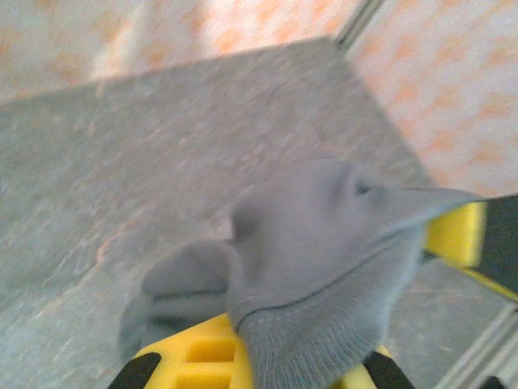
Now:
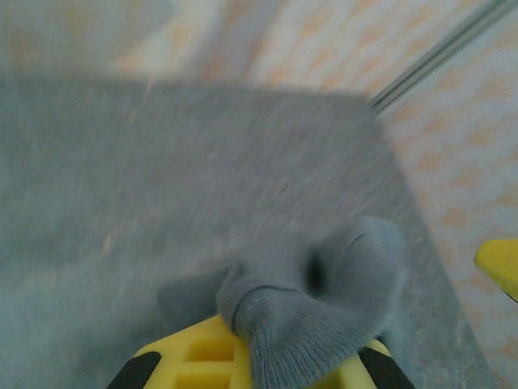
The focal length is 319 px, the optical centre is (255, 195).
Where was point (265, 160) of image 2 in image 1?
[237, 134]
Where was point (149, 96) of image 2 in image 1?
[102, 100]
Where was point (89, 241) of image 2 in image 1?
[82, 259]
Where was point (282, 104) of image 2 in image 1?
[241, 71]
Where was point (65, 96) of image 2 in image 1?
[18, 124]
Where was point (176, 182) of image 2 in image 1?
[151, 180]
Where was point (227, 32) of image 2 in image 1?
[160, 12]
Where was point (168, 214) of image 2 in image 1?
[152, 213]
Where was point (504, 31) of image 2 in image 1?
out of view
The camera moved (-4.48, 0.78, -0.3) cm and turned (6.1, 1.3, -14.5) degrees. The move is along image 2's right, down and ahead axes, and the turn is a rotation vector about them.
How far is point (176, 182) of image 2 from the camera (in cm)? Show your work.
In image 1: (151, 180)
Lens distortion: small
Without the rotation = (151, 180) rotated by (-6.1, -1.3, 14.5) degrees = (146, 187)
Shift in x = 146 - 176 = -30 px
Pixels from centre = 146 - 255 = -109 px
Depth = (focal length * move right - pixels from centre * move ahead) / shift = (319 * (-4.48) - (-109) * (-0.3)) / (-30) = (-1429.12 - 32.7) / (-30) = -1461.82 / (-30) = 48.7 cm
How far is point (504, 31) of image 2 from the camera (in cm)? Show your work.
In image 1: out of view, so can't triangulate
Estimated depth ≈ 60.5 cm
